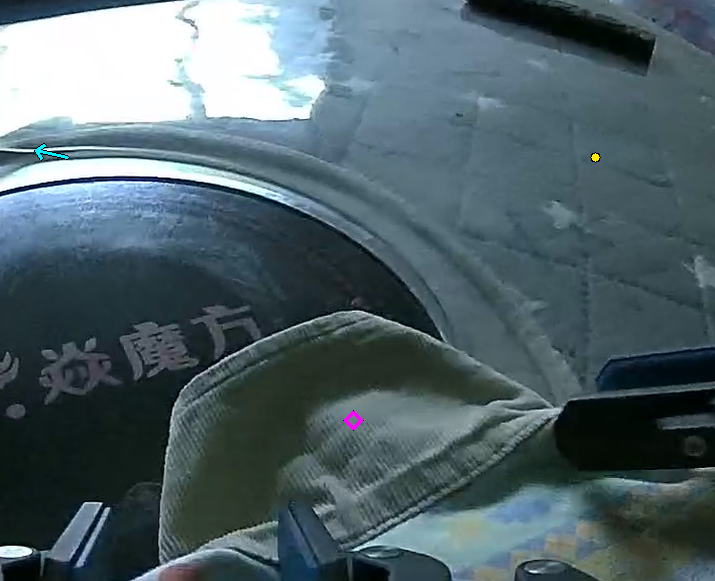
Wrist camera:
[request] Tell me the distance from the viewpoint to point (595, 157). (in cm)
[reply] ~38.8 cm
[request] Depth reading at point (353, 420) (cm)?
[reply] ~19.4 cm
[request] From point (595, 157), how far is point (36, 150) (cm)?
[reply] ~28.4 cm
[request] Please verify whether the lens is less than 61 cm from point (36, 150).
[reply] Yes
